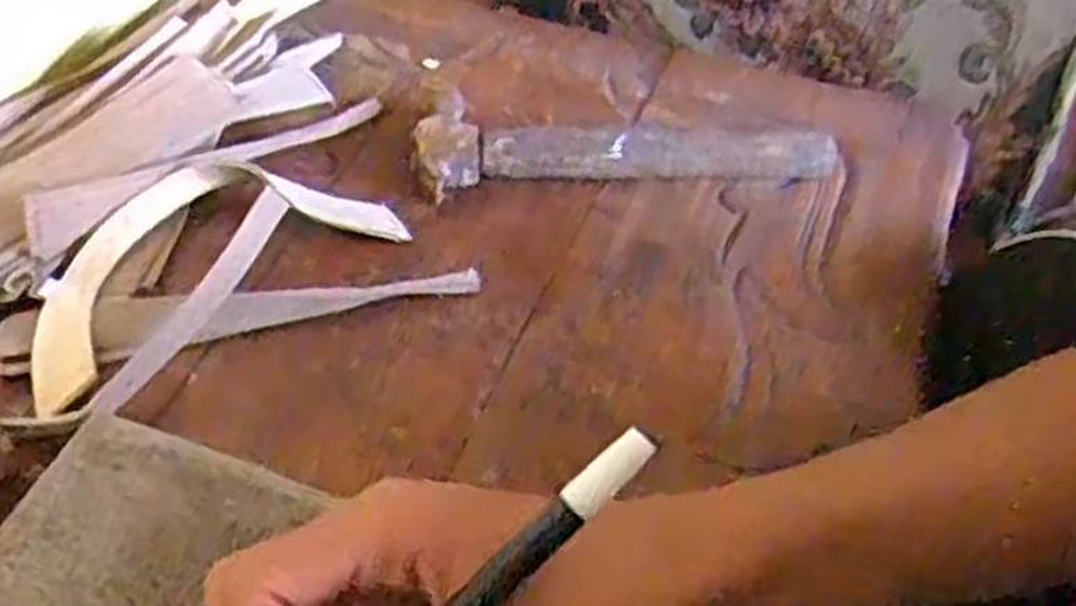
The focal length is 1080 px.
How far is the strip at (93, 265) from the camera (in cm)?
46.6
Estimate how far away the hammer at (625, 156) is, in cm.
54.7
